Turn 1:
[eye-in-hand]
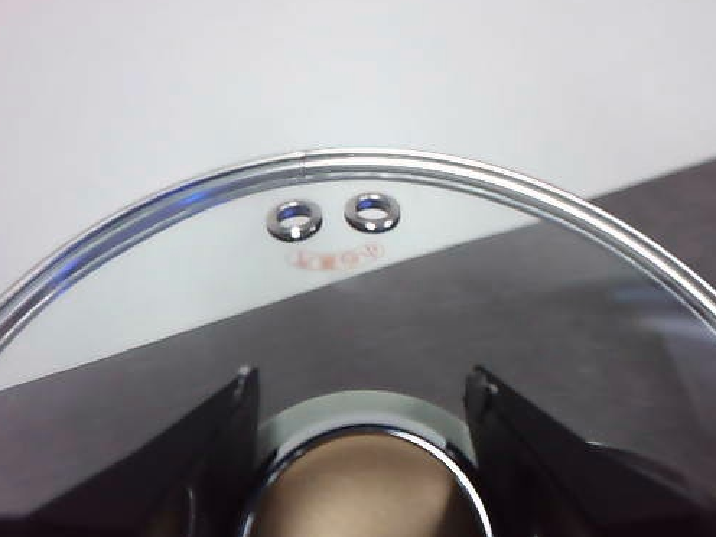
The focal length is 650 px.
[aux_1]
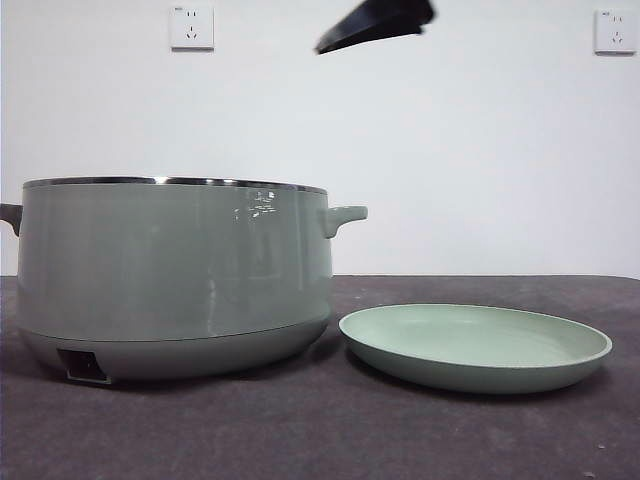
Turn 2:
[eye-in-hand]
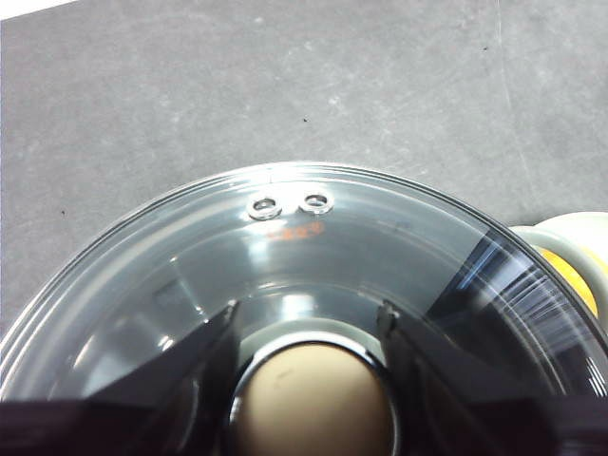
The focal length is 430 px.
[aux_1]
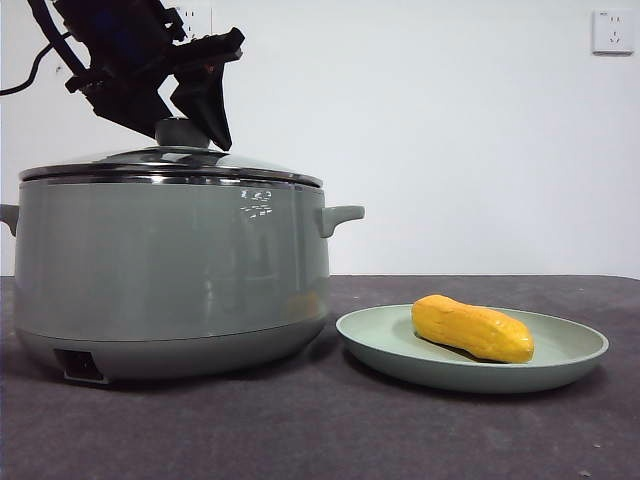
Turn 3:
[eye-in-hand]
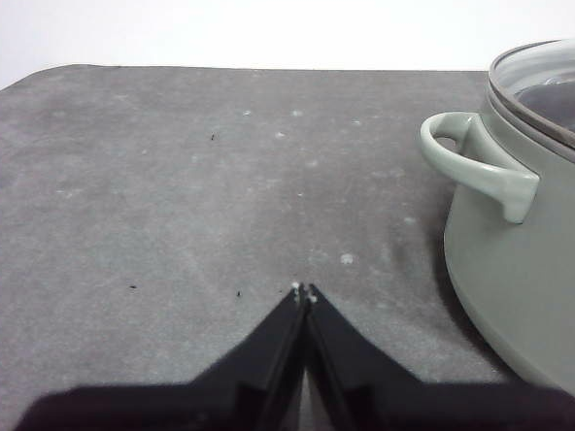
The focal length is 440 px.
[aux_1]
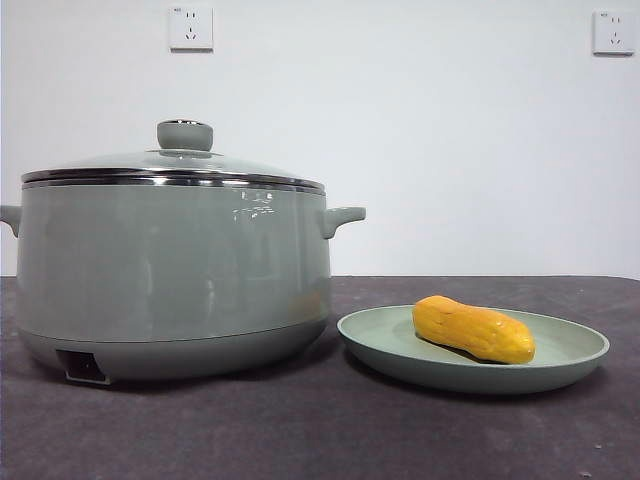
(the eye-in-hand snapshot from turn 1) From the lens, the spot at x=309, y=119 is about 0.771 m away.
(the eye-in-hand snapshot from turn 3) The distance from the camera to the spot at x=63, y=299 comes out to 0.298 m.
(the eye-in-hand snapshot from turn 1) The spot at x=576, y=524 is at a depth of 0.082 m.
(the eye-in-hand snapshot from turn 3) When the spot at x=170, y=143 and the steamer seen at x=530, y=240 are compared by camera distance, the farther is the spot at x=170, y=143.
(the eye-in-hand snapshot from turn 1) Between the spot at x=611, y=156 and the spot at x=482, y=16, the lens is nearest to the spot at x=482, y=16.
